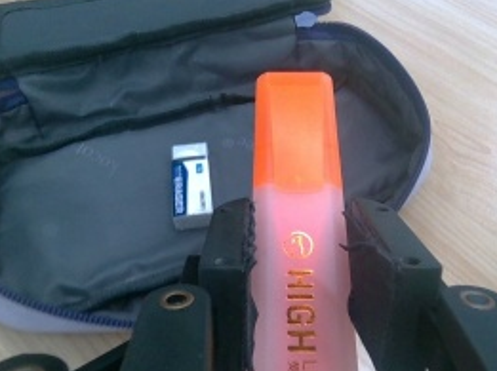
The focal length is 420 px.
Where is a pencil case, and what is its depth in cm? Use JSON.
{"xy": [98, 217], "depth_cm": 18.8}
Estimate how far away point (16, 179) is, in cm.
19.6
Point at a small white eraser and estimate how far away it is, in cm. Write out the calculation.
Pixel: (189, 183)
Edges: (175, 187), (211, 184)
Size in the image = √((211 - 175)² + (187 - 184)²) = 36 px
Physical size ≈ 1.7 cm
Depth = focal length · physical size / size in the image = 420 · 1.7 / 36 = 19.8 cm
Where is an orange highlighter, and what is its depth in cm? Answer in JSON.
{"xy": [299, 267], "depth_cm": 8.8}
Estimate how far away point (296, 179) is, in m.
0.095
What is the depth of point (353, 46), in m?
0.234
